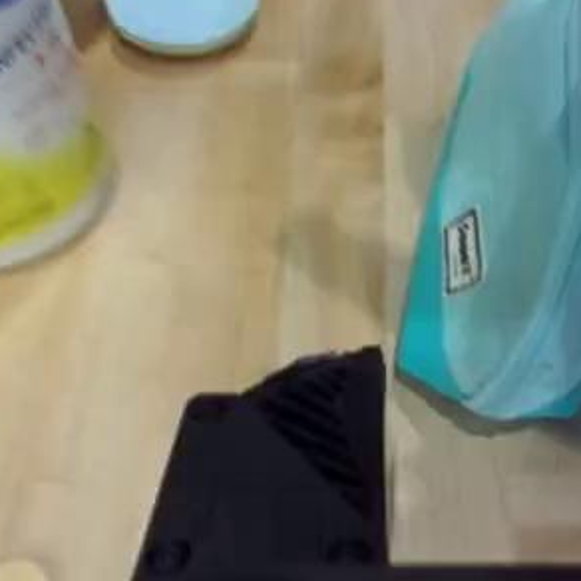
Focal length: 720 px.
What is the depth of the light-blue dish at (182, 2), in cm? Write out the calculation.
Real size ≈ 8.0 cm
Edges: (104, 4), (259, 4)
Apparent size = 259 - 104 = 155 px
Depth = focal length × real size / apparent size = 720 × 8.0 / 155 = 37.2 cm
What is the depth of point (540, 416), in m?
0.280
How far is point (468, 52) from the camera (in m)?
0.402
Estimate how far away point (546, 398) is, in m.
0.261
